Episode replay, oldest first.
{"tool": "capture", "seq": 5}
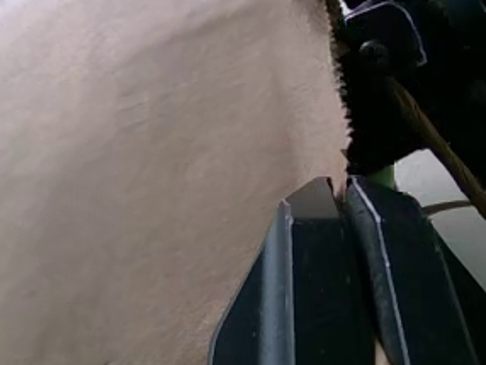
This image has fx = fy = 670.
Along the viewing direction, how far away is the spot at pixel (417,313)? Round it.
That's 6 centimetres.
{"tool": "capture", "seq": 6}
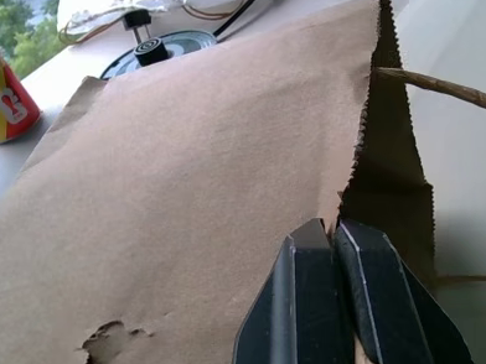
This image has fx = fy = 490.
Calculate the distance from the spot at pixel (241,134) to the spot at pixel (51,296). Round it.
Roughly 7 centimetres.
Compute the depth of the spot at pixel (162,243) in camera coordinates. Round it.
Approximately 14 centimetres.
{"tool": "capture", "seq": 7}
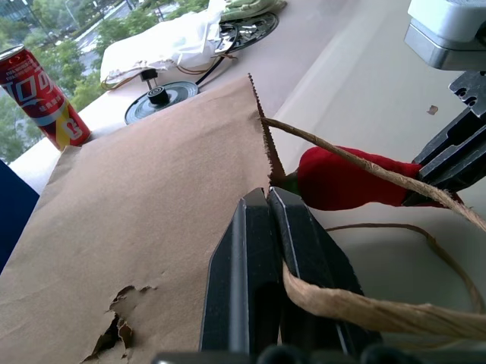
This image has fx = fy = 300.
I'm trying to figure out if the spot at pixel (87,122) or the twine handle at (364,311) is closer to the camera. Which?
Going with the twine handle at (364,311).
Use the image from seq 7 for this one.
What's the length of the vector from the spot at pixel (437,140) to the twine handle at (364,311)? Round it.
16 centimetres or so.
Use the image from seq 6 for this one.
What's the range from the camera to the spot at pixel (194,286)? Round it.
12 centimetres or so.
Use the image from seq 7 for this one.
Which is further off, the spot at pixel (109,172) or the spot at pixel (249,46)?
That would be the spot at pixel (249,46).
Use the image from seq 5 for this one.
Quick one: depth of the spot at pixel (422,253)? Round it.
Estimated at 7 centimetres.
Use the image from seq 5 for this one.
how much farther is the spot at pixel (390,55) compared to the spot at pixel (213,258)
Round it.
Around 3 centimetres deeper.
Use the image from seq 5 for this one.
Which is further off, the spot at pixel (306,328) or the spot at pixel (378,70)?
The spot at pixel (378,70) lies farther out.
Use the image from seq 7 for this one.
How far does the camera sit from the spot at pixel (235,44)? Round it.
It's roughly 52 centimetres from the lens.
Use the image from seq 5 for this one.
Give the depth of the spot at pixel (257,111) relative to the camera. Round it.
The depth is 13 centimetres.
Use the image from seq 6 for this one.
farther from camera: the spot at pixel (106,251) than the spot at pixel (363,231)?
Yes
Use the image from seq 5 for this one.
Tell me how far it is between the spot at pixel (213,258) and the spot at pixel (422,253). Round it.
5 centimetres
